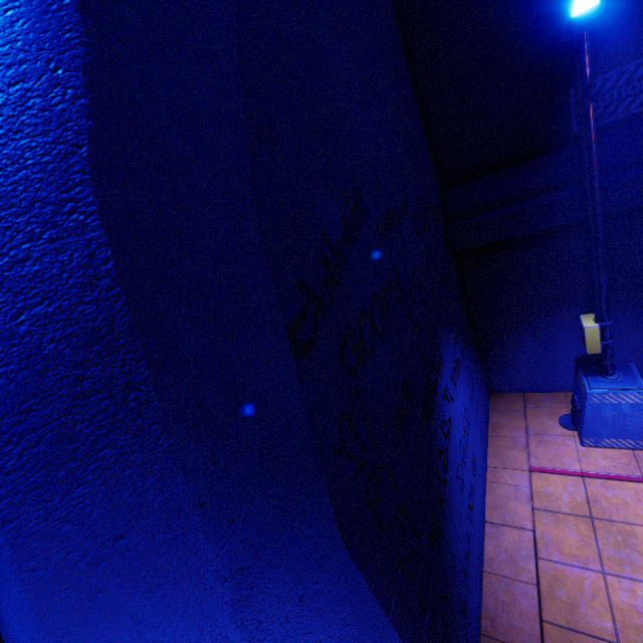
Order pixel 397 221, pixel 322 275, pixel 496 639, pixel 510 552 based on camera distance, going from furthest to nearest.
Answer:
pixel 510 552
pixel 496 639
pixel 397 221
pixel 322 275

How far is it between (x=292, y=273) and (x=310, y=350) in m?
0.46

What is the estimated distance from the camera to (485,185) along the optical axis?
5.46 metres

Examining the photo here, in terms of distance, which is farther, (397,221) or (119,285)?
(397,221)

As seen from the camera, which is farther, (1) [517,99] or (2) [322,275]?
(1) [517,99]

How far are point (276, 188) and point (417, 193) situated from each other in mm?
3171

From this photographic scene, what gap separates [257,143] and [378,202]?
1.66 m

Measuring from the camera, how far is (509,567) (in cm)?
438

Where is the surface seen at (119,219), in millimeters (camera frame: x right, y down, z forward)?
(-492, -248, 782)

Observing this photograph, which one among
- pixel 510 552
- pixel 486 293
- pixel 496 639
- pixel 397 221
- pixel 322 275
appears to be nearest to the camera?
pixel 322 275

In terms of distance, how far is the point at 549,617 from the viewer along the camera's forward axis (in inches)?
151

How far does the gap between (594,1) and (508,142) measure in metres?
2.38

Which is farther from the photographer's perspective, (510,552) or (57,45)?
(510,552)

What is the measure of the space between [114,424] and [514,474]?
21.1 feet

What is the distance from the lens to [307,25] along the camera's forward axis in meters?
2.44

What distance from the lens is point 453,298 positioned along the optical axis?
539 cm

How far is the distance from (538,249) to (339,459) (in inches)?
209

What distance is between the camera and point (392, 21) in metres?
4.59

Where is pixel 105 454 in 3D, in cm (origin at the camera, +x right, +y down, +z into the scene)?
(-53, 33, 80)

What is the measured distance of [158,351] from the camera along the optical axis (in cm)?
82

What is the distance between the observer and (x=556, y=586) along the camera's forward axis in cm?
404

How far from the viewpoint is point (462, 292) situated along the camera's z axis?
6148 millimetres

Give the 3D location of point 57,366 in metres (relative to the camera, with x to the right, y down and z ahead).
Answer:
(-0.63, 0.11, 0.76)
